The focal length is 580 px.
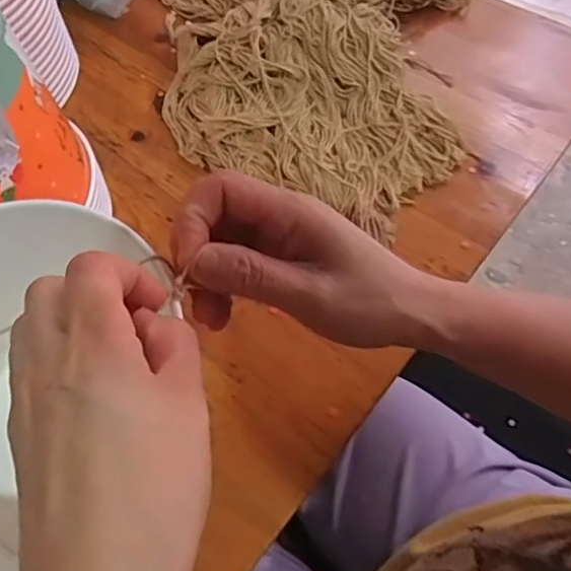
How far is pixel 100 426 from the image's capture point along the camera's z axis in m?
0.18

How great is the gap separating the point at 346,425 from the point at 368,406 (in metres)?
0.02

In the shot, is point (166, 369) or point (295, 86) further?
point (295, 86)

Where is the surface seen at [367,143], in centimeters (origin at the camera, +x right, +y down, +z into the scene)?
(6.0, -10.9, 43.4)

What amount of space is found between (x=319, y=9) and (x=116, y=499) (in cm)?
40.6

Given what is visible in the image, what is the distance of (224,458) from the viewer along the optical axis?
362 mm

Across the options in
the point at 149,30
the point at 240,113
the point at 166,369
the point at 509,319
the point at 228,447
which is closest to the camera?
the point at 166,369

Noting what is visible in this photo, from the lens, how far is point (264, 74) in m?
0.44

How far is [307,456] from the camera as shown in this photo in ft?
1.19

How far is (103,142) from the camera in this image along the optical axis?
0.46 meters

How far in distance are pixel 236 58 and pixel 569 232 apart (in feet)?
3.21

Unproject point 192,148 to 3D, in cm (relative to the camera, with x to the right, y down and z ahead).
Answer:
(-7.6, -11.0, 44.2)

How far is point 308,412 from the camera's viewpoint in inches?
14.69

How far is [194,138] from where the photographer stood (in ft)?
1.45

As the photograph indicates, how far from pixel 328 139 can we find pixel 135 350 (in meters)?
0.28

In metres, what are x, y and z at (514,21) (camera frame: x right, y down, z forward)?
(0.207, -0.243, 0.522)

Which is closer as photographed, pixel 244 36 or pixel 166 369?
pixel 166 369

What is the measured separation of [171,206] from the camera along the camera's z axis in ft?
1.42

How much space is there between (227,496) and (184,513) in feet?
0.59

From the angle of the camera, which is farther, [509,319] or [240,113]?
[240,113]

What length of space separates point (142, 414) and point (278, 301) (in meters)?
0.09

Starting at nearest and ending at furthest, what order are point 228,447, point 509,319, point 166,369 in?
point 166,369 < point 509,319 < point 228,447

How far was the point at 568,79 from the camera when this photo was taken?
49.4cm
